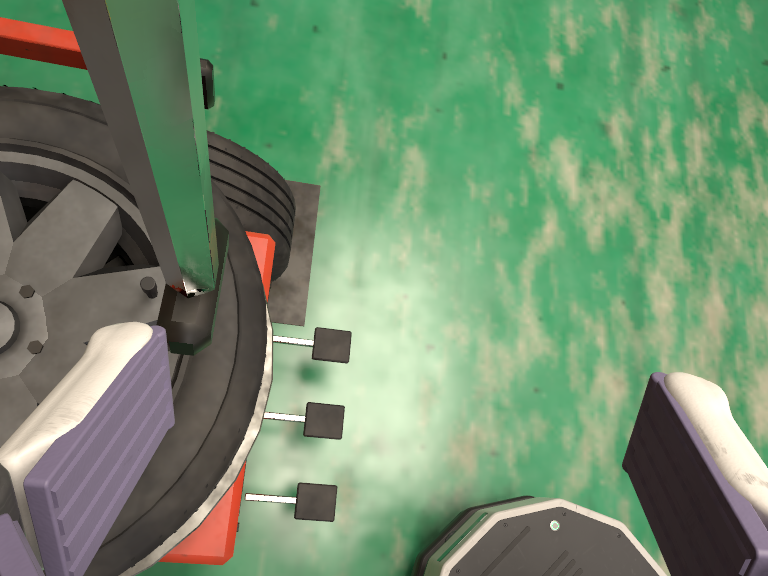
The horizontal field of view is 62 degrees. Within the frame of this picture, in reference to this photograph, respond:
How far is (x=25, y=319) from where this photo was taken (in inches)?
26.51

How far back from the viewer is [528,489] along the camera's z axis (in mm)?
1587

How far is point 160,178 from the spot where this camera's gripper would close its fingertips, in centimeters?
16.6

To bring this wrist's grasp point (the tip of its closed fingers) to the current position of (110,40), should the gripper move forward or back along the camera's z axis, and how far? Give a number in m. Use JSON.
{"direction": "forward", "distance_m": 0.042}

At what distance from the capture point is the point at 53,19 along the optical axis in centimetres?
166.7

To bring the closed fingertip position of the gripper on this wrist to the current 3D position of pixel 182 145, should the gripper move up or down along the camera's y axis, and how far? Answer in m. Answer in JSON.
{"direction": "up", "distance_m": 0.075}

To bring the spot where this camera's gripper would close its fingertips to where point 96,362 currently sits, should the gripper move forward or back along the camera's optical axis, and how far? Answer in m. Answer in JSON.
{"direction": "back", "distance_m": 0.019}

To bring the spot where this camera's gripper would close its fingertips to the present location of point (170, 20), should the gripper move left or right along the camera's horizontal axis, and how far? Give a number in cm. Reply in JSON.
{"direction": "left", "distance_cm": 6.2}

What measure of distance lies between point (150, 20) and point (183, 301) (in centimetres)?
27.0

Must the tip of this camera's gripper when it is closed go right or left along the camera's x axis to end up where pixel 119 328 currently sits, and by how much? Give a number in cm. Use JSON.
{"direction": "left", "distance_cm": 5.5}

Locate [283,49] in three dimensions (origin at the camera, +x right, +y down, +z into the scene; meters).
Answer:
(-0.279, -0.661, 1.787)

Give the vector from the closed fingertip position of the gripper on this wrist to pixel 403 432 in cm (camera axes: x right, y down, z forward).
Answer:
(4.3, 32.8, 142.6)

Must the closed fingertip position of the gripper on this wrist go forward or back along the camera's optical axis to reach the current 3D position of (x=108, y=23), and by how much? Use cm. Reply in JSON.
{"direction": "forward", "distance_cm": 3.4}

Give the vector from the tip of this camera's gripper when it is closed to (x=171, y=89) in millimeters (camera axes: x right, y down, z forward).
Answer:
(-71, -85, 71)

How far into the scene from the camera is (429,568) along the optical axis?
131.9 cm

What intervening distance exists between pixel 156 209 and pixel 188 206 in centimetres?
1.4

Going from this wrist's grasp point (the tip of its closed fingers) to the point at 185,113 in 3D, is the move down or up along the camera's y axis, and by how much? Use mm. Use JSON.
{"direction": "up", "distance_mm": 82}

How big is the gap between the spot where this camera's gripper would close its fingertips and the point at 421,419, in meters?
1.478

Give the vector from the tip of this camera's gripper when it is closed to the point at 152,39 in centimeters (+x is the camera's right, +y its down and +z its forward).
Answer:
(-6.8, -9.2, 4.5)
